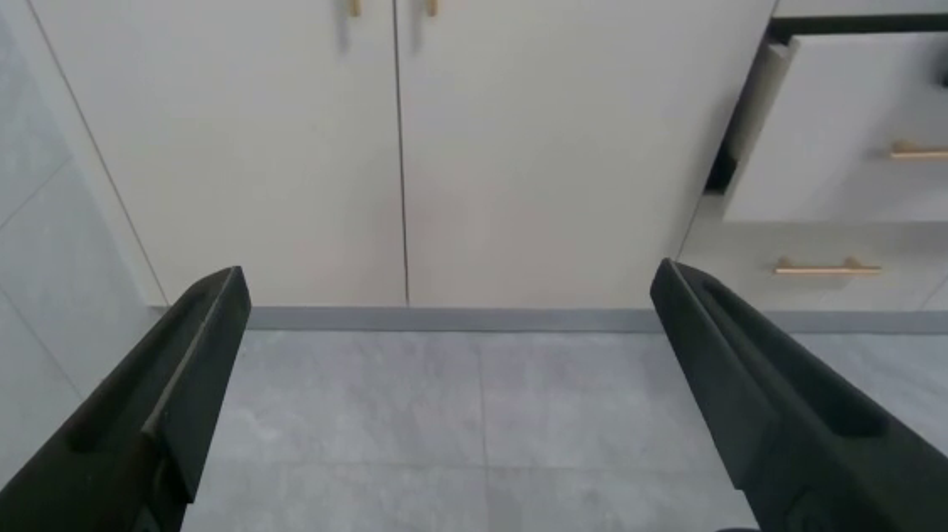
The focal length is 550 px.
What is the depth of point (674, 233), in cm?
78.2
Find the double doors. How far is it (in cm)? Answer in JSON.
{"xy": [379, 148], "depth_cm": 69.5}
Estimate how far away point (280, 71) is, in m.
0.626
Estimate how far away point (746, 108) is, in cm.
65.4
